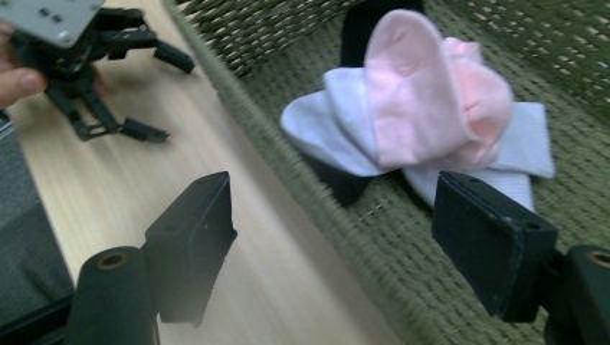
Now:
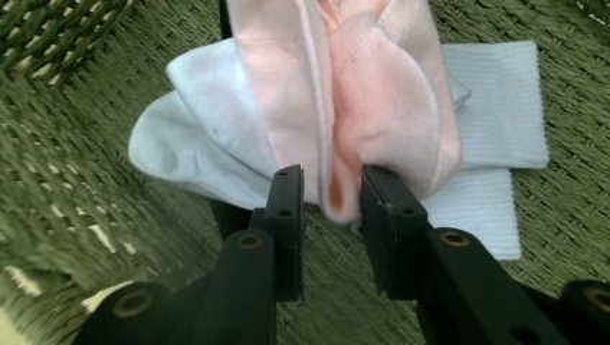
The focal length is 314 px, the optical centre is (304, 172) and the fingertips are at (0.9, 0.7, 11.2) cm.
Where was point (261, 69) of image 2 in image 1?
[377, 82]
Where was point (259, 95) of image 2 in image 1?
[374, 99]
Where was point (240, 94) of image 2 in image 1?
[361, 98]
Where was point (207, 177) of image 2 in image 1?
[324, 148]
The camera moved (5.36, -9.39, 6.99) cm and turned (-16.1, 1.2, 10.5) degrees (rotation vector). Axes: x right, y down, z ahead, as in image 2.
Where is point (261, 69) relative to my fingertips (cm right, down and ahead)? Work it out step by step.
In image 1: (377, 82)
Lens distortion: small
Corrected for the turn = (377, 82) rotated by (16.1, -1.2, -10.5) degrees = (351, -37)
Disparity in y = -37 − 69 = -106 px
Pixels from centre = -37 − 172 = -209 px
Depth = (focal length × move down − pixels from centre × move ahead) / disparity = (314 × (-9.39) − (-209) × 6.99) / (-106) = (-2948.46 − (-1460.91)) / (-106) = -1487.55 / (-106) = 14.0 cm
Right of the camera = (x − centre x) × depth / focal length = (261 − 304) × 14.0 / 314 = -1.9 cm
Down from the camera = (y − centre y) × depth / focal length = (69 − 172) × 14.0 / 314 = -4.6 cm
Offset = (right, down, depth) − fingertips = (-1.9, -4.6, 14.0) − (0.9, 0.7, 11.2) = (-2.8, -5.3, 2.8) cm
Would closing now pinch that exact spot? no
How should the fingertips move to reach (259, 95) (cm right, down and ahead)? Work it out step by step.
In image 1: (374, 99)
Lens distortion: small
Corrected for the turn = (374, 99) rotated by (16.1, -1.2, -10.5) degrees = (350, -15)
Disparity in y = -15 − 95 = -110 px
Pixels from centre = -15 − 172 = -187 px
Depth = (focal length × move down − pixels from centre × move ahead) / disparity = (314 × (-9.39) − (-187) × 6.99) / (-110) = (-2948.46 − (-1307.13)) / (-110) = -1641.33 / (-110) = 14.9 cm
Right of the camera = (x − centre x) × depth / focal length = (259 − 304) × 14.9 / 314 = -2.1 cm
Down from the camera = (y − centre y) × depth / focal length = (95 − 172) × 14.9 / 314 = -3.7 cm
Offset = (right, down, depth) − fingertips = (-2.1, -3.7, 14.9) − (0.9, 0.7, 11.2) = (-3.0, -4.4, 3.7) cm
Would closing now pinch that exact spot? no
